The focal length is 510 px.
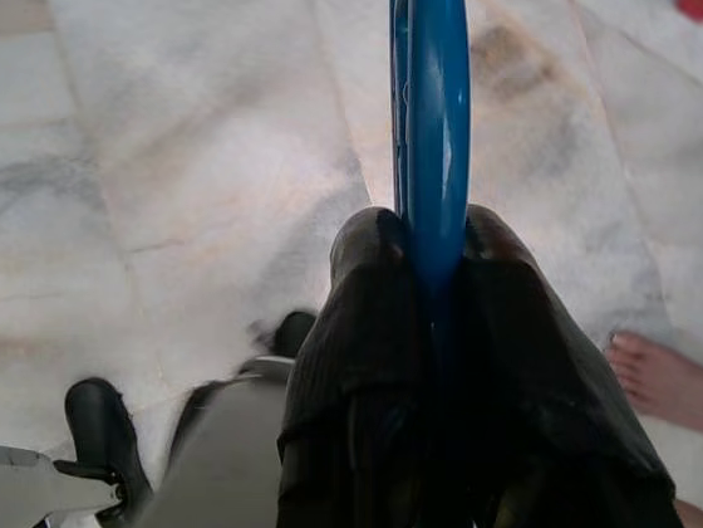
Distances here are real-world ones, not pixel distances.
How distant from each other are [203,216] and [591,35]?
23.01 inches

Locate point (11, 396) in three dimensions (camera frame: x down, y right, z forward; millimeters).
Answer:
(166, -427, 636)

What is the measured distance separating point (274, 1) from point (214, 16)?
81 millimetres

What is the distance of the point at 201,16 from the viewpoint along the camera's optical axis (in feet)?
2.133

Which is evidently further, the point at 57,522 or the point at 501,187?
the point at 501,187

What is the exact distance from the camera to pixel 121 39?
642mm

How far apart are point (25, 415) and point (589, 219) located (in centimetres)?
78.6

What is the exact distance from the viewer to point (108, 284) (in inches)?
25.24

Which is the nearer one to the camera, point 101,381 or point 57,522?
point 57,522

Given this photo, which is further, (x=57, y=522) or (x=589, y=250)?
(x=589, y=250)

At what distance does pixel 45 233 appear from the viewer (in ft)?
2.079

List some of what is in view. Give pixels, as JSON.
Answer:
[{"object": "blue hanger", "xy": [436, 121]}]

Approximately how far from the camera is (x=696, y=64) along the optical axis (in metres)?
0.718

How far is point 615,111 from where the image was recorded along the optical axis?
0.706 meters

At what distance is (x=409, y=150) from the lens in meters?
0.069

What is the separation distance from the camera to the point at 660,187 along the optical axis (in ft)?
2.350

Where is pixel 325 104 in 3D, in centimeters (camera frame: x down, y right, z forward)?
(-20.9, -3.4, 66.3)

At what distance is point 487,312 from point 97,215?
2.206 feet
